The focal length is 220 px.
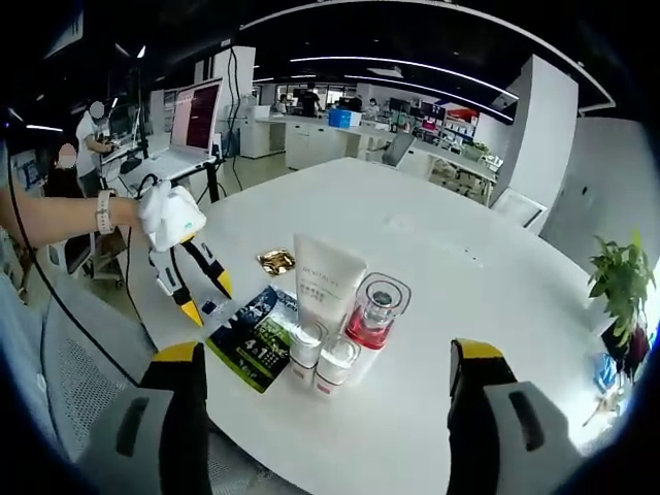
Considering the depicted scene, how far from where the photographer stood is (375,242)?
1.618 feet

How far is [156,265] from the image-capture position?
21.4 centimetres

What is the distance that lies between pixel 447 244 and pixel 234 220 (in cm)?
55.8

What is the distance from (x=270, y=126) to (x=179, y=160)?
11.031ft

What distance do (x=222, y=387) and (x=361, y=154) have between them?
10.525 feet

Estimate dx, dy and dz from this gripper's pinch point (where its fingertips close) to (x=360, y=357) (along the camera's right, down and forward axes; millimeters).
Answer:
(17, 39, 42)

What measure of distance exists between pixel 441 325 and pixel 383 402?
6.76 inches

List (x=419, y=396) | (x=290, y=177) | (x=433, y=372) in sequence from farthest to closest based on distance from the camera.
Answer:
(x=290, y=177), (x=433, y=372), (x=419, y=396)

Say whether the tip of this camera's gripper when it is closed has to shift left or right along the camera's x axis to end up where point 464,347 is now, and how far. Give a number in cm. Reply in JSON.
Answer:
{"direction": "right", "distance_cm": 5.8}

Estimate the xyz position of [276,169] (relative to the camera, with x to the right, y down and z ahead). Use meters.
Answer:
(-0.757, -1.159, 3.039)

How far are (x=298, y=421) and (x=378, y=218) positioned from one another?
20.50 inches

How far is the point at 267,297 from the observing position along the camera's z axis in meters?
0.33

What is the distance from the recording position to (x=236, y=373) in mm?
225

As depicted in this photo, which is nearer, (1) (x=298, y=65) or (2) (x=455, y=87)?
(2) (x=455, y=87)

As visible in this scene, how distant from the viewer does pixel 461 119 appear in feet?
13.39

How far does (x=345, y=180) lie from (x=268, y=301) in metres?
0.61

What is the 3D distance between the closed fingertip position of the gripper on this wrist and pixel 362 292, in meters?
0.04

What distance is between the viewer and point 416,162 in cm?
208.4

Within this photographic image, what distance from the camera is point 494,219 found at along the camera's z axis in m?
0.75

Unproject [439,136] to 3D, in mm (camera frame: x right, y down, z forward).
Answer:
(2489, -2466, 3926)

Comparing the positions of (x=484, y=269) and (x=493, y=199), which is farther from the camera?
(x=493, y=199)

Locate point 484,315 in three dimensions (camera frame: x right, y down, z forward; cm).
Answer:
(30.8, 13.3, 33.3)

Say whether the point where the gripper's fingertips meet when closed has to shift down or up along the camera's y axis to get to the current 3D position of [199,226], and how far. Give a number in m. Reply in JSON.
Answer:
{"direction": "up", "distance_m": 0.079}

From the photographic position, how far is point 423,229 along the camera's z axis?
0.57 m

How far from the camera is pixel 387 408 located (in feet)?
0.68

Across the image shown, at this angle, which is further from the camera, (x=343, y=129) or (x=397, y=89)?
(x=397, y=89)

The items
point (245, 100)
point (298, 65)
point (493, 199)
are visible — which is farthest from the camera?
point (298, 65)
